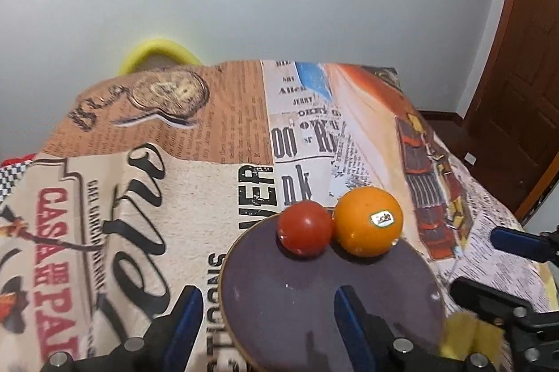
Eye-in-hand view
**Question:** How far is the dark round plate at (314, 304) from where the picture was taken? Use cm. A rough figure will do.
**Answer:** The depth is 22 centimeters.

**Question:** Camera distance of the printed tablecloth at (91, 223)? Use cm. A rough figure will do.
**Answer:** Maybe 24 centimeters.

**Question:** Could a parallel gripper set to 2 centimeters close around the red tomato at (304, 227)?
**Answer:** No

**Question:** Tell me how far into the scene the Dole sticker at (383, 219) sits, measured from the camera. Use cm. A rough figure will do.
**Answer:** Approximately 22 centimeters.

